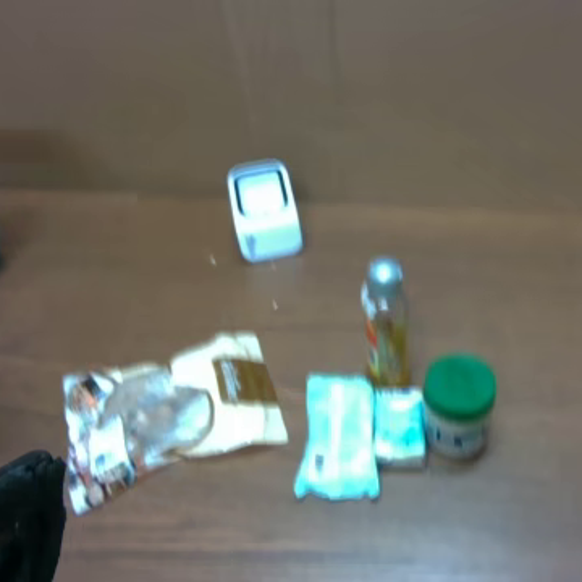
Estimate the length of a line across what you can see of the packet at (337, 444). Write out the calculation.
Physical size ≈ 12.3 cm
Endpoints: (337, 377), (337, 500)
Apparent size = 500 - 377 = 123 px
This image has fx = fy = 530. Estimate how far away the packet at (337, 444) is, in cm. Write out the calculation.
Distance = focal length · physical size / apparent size = 530 · 12.3 / 123 = 53.0 cm
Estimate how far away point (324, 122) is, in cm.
77.3
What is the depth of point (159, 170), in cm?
90.5
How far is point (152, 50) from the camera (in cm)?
75.9
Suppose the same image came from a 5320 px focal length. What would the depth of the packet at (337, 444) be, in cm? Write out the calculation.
Distance = focal length · physical size / apparent size = 5320 · 12.3 / 123 = 532.0 cm
